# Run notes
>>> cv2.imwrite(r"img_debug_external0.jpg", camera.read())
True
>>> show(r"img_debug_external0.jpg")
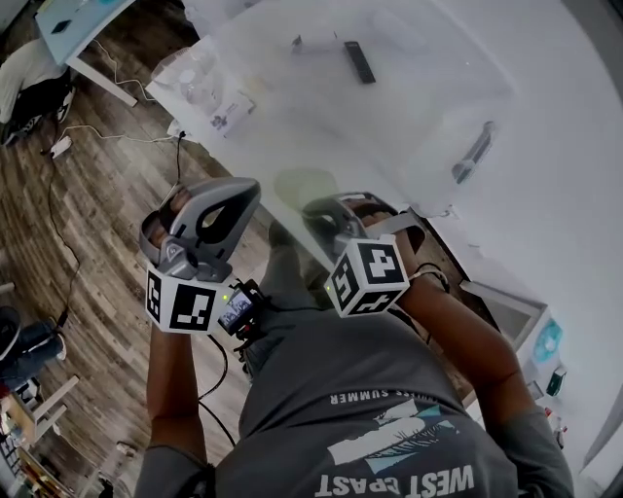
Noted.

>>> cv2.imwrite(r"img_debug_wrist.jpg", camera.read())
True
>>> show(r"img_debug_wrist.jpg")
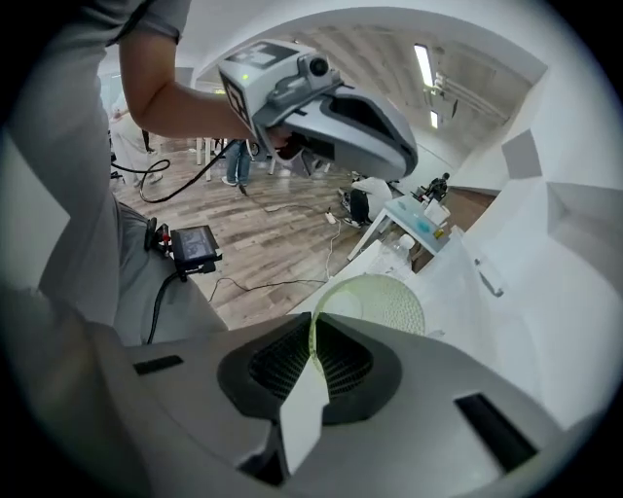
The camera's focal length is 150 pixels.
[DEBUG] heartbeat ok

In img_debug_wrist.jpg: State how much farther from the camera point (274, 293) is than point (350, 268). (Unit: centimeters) Roughly 62.9 cm.
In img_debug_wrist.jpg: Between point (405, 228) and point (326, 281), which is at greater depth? Point (326, 281) is the more distant one.
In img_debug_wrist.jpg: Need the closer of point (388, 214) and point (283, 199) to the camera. The nearer one is point (388, 214).
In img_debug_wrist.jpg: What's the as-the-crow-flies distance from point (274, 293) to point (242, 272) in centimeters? roughly 30.8 cm
